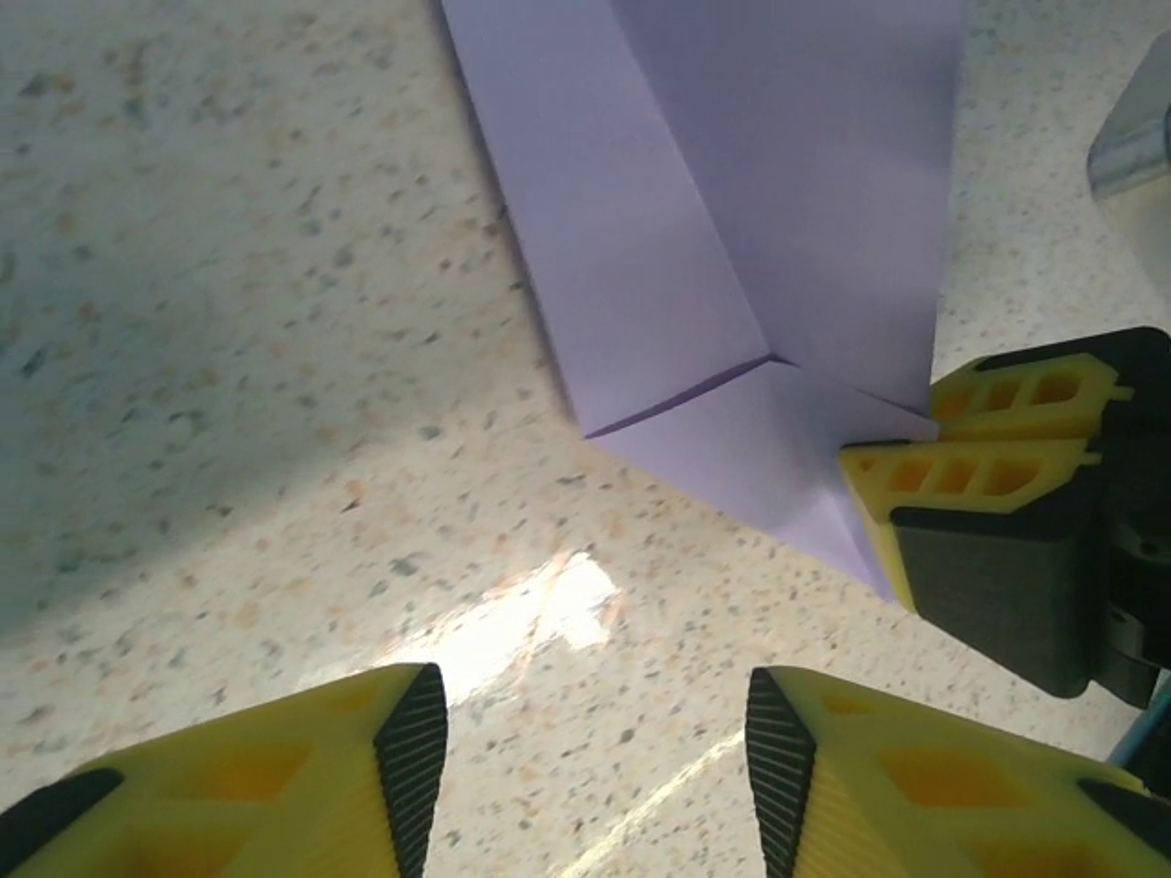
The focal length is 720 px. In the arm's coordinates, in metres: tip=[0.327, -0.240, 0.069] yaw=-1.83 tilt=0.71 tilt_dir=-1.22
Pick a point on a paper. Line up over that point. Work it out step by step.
Paper: pixel (721, 172)
Going straight down, the gripper lands at: (430, 590)
Gap right in the picture ≈ 0.068 m
Gap up in the picture ≈ 0.088 m
Picture right, in the arm's axes = (cos(yaw), sin(yaw)) = (cos(-1.83), sin(-1.83)) = (-0.256, -0.967)
Picture up, in the arm's axes = (-sin(yaw), cos(yaw)) = (0.967, -0.256)
Move = gap right * picture right + gap up * picture up = 0.068 * (-0.256, -0.967) + 0.088 * (0.967, -0.256) = (0.068, -0.088) m
New position = tip + move = (0.327, -0.240) + (0.068, -0.088) = (0.395, -0.328) m
Distance to move = sqrt(0.068^2 + (-0.088)^2) = 0.111 m
Lined up before the move (within 0.02 m)? 0.111 >= 0.02, so no
